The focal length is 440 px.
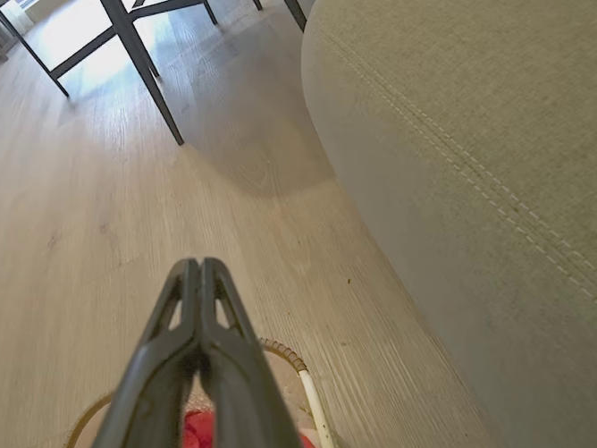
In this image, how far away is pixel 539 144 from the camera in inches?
9.23

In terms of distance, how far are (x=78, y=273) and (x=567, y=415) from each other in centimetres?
87.8

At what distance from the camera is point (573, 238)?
214mm

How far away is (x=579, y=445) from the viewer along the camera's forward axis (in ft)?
0.848

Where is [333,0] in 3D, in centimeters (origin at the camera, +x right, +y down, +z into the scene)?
(3.5, -22.3, 44.5)

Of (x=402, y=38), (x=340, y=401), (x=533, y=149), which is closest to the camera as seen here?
(x=533, y=149)

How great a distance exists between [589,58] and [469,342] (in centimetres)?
19.5

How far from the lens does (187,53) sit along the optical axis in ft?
4.603

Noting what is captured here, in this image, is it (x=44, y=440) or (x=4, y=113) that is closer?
(x=44, y=440)

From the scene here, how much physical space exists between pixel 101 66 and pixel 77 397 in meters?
1.517

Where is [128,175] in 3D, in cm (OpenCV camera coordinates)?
(-43.2, -12.2, 106.4)

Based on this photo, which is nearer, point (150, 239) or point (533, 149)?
point (533, 149)

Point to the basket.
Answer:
(316, 416)

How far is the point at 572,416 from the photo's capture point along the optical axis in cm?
25.4

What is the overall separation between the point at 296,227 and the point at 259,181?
158 mm

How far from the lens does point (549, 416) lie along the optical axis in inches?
10.87

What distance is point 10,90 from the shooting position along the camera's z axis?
2.205 m

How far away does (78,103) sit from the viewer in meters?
1.578
